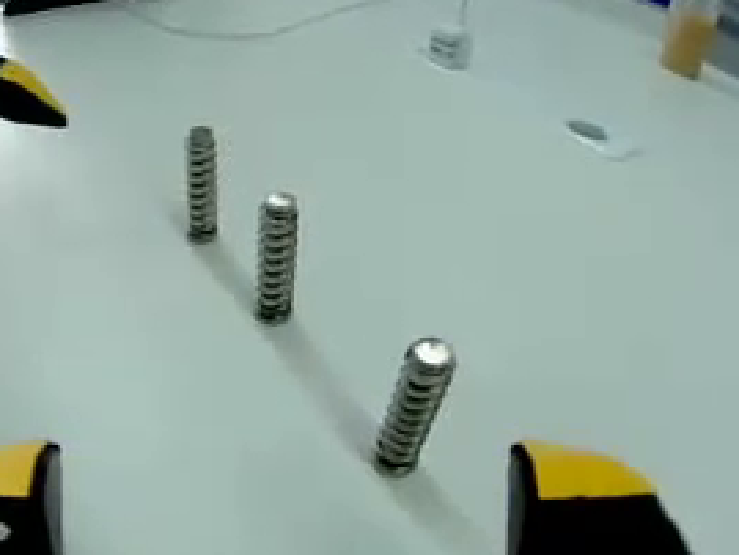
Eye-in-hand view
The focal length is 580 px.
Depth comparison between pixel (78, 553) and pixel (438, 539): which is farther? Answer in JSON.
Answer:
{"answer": "pixel (438, 539)"}
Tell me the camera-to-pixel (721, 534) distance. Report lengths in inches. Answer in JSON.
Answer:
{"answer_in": 7}
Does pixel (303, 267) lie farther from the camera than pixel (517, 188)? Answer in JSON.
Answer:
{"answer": false}
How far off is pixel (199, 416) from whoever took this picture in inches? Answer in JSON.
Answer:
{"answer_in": 8}
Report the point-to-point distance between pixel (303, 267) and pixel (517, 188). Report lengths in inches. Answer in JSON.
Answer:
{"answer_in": 7}
